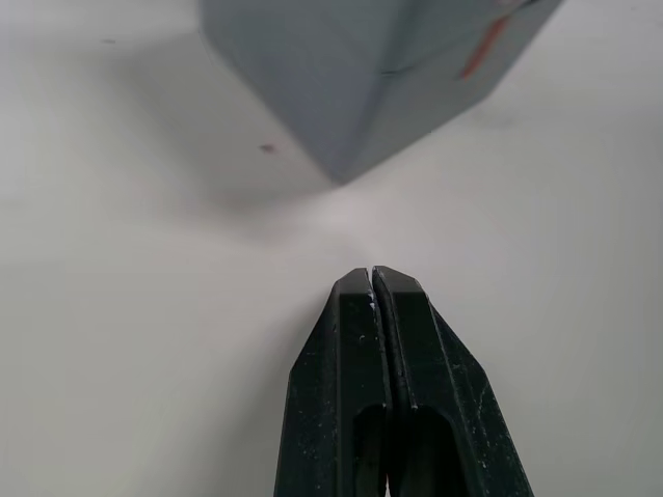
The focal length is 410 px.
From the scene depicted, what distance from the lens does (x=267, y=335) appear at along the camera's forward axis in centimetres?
9.6

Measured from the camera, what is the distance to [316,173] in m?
0.120

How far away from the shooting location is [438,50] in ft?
0.290

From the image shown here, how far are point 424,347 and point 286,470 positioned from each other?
0.092 ft

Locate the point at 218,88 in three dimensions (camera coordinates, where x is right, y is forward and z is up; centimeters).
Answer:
(-3.5, 12.6, 5.0)

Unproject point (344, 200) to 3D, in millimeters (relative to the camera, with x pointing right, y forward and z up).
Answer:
(4, 118, 14)

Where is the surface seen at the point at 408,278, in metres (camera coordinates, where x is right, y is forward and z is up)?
(0.016, 0.084, -0.006)

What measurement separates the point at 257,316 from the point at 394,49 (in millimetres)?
66

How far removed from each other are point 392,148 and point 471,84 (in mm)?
30

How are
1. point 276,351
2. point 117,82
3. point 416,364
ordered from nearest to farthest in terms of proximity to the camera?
point 416,364 → point 276,351 → point 117,82

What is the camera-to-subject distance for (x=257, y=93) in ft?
0.411

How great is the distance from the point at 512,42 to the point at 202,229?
10.0 cm

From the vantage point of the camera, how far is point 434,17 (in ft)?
0.253

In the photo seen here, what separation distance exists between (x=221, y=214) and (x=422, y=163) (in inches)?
2.50

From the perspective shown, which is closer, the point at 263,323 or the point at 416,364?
the point at 416,364

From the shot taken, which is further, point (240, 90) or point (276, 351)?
point (240, 90)

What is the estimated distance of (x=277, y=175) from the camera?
0.117 meters

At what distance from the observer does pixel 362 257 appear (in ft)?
0.367

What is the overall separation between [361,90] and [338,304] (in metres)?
0.049

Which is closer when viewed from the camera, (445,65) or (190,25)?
(445,65)

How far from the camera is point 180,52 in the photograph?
128 millimetres

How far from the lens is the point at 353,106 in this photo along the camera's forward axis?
0.096 m

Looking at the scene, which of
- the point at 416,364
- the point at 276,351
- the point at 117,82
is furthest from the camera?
the point at 117,82
